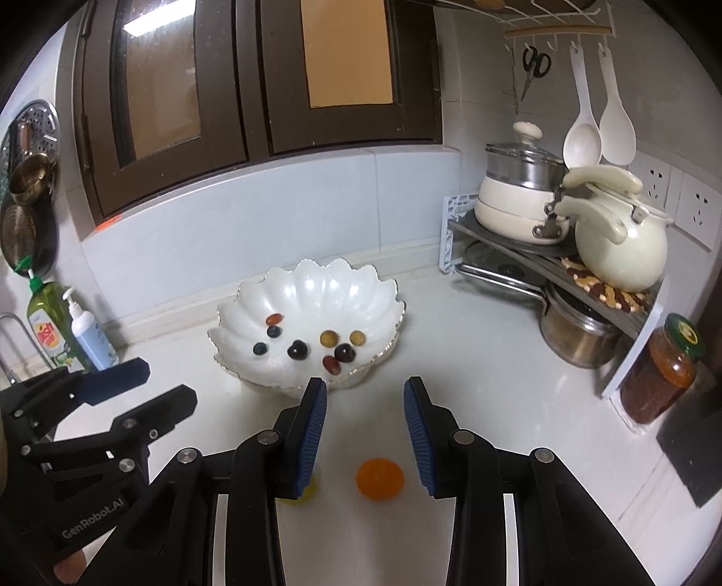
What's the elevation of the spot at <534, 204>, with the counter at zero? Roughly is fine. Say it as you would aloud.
eight inches
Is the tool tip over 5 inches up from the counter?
yes
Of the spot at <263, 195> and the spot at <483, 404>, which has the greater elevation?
the spot at <263, 195>
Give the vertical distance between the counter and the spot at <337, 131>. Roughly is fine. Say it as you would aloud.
twelve inches
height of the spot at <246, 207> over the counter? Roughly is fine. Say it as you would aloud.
eight inches
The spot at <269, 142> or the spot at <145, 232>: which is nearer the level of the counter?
the spot at <145, 232>
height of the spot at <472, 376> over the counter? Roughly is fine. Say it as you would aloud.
zero inches
